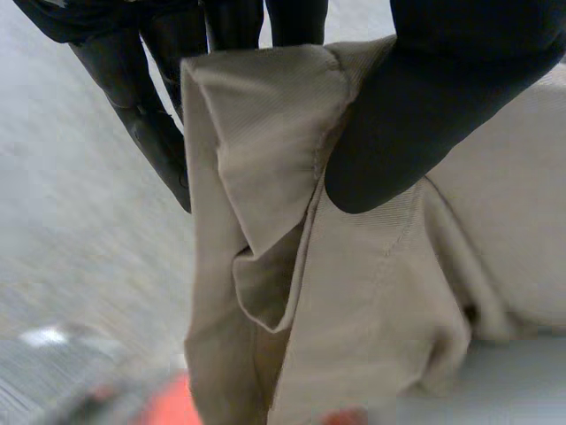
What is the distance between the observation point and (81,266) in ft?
1.68

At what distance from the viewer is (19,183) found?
49.0cm

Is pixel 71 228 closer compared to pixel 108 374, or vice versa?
pixel 108 374

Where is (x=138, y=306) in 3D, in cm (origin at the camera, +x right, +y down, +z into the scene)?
(-22.8, 14.3, 54.2)

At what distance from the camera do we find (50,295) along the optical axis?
0.49 m

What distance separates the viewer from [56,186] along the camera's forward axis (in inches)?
20.11

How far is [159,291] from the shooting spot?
56.0 cm

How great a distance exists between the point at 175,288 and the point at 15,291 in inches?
8.46

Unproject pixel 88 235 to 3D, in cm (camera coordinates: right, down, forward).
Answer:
(-29.5, 3.1, 52.2)

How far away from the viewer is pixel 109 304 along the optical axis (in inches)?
20.60

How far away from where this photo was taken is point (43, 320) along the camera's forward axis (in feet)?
1.58

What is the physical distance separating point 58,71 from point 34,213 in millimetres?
221

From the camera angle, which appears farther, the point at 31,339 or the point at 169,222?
the point at 169,222

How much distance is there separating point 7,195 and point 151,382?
37.4cm

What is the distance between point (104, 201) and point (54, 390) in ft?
1.17

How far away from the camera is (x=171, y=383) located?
0.29 m

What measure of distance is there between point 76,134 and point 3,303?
0.26m

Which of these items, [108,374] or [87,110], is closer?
[108,374]

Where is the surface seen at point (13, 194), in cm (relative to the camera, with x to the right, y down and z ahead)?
(-38.1, -3.0, 48.5)

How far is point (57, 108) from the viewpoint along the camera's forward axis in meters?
0.52

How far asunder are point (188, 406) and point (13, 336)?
36.0 cm
